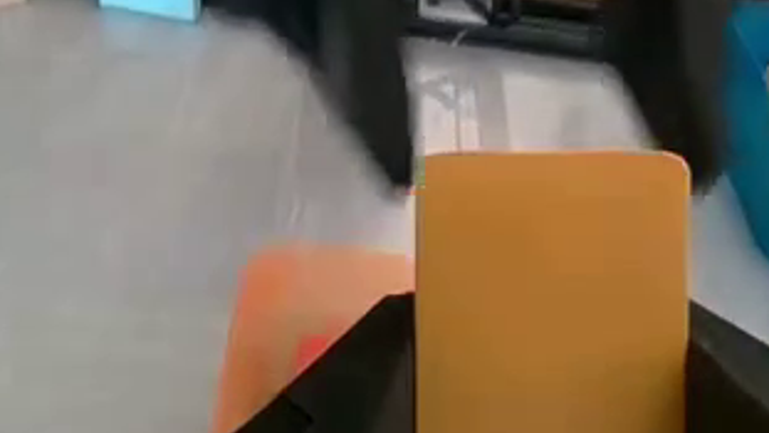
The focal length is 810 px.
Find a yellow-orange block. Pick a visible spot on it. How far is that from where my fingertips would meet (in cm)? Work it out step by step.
Where the fingertips would meet: at (521, 343), depth ≈ 10.9 cm
Yellow-orange block: at (552, 228), depth ≈ 8.7 cm
Ahead = object depth - fingertip depth = 8.7 - 10.9 = -2.2 cm
Right of the fingertips ≈ 0.1 cm
Down from the fingertips ≈ -1.6 cm
Distance = sqrt(ahead^2 + right^2 + down^2) = sqrt((-2.2)^2 + 0.1^2 + (-1.6)^2) = 2.7 cm
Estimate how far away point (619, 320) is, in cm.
8.7
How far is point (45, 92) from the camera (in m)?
0.436
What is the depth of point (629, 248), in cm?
8.7
